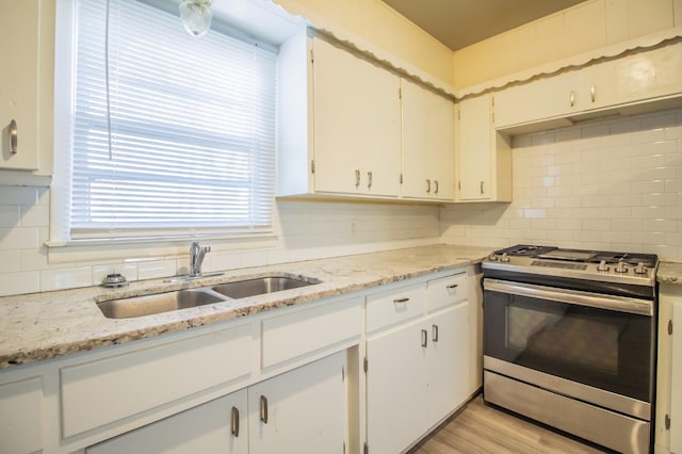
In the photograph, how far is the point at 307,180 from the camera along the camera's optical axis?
1.72 metres

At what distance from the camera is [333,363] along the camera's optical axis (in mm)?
1376

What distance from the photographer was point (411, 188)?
2283mm

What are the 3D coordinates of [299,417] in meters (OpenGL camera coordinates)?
(-0.16, -0.73, -1.25)

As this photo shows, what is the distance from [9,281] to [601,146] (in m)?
3.28

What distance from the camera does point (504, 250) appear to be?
2311mm

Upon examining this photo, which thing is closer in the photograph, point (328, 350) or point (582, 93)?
point (328, 350)

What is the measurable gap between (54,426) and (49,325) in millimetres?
257

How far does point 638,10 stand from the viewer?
2.04 m

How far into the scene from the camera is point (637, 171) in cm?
212

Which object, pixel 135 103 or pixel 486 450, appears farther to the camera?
pixel 486 450

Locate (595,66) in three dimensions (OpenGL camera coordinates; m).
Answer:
(1.58, 1.00, -2.04)

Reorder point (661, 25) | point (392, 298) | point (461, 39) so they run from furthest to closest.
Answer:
point (461, 39) → point (661, 25) → point (392, 298)

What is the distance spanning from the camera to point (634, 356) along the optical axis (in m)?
1.61

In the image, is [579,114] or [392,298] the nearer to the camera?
[392,298]

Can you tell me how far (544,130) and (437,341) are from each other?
1.82 metres

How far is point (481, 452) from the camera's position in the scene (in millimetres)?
1734

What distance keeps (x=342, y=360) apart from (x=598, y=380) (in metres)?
1.39

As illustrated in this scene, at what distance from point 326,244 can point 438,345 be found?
917mm

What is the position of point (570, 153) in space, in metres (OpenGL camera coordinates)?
(1.68, 0.53, -2.39)

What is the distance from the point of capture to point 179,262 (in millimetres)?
1582

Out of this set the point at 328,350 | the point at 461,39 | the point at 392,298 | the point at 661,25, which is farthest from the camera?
the point at 461,39

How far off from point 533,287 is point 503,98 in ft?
4.61
